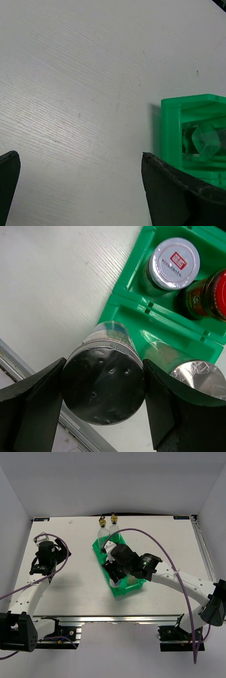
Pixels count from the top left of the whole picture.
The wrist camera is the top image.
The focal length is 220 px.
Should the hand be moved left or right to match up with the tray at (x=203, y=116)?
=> I'd say right.
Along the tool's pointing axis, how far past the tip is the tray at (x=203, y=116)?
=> Something like 7.5 in.
